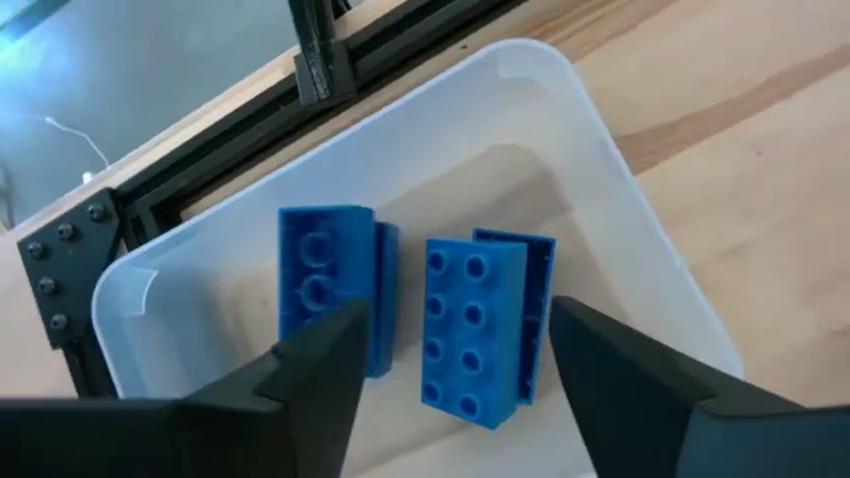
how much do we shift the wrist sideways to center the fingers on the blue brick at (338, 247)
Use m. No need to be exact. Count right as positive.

-0.04

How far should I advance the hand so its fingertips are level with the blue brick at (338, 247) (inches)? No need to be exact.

2

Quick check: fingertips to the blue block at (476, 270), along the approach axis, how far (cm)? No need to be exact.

4

